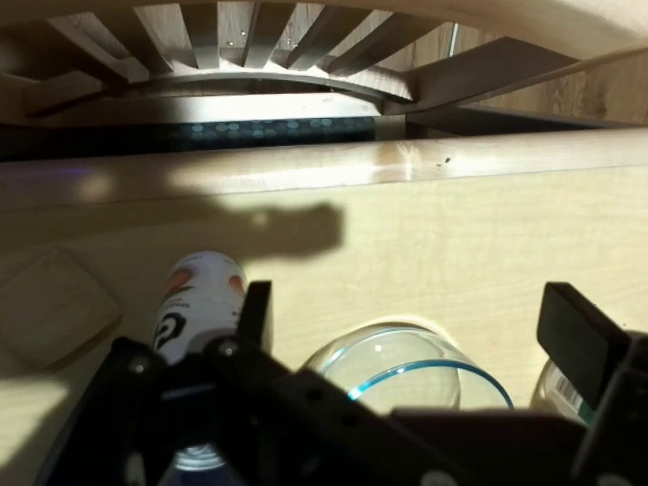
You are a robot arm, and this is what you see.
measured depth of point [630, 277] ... 43.2 centimeters
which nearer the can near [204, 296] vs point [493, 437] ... Point [493, 437]
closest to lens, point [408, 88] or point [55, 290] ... Point [55, 290]
